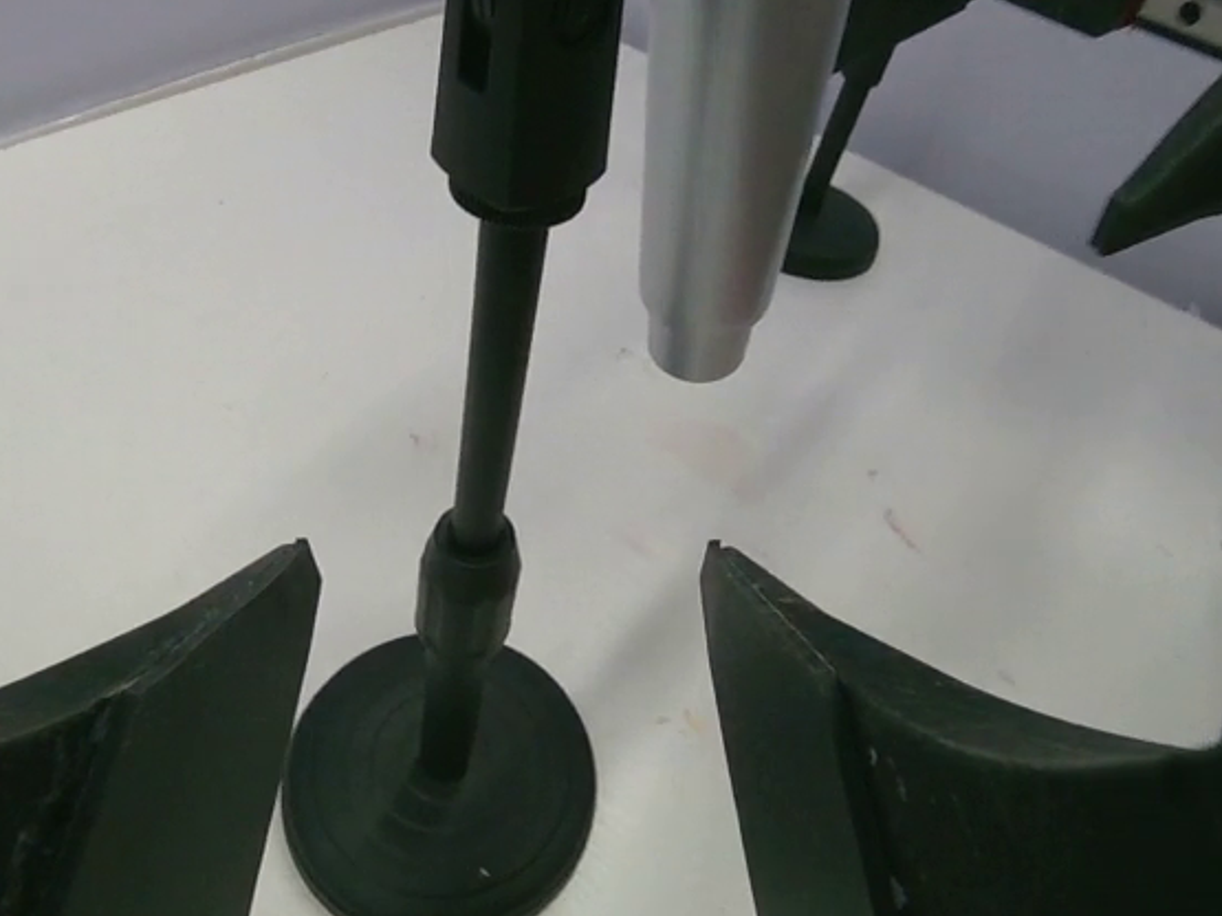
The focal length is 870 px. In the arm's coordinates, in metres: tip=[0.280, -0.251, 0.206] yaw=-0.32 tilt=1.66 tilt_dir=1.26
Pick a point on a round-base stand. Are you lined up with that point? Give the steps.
Round-base stand: pixel (423, 864)
Going straight down, the gripper lands at: (452, 906)
Offset right in the image: about -0.010 m
Offset up in the image: about 0.011 m
Image right, in the arm's axes = (cos(yaw), sin(yaw)) = (cos(-0.32), sin(-0.32)) = (0.949, -0.315)
Image up, in the arm's axes = (-sin(yaw), cos(yaw)) = (0.315, 0.949)
Move = offset right * image right + offset up * image up = -0.010 * (0.949, -0.315) + 0.011 * (0.315, 0.949) = (-0.006, 0.014) m
New position = tip + move = (0.280, -0.251) + (-0.006, 0.014) = (0.274, -0.237) m
Length of the move = sqrt((-0.006)^2 + 0.014^2) = 0.015 m
Lined up (within 0.02 m)? 0.015 < 0.02, so yes
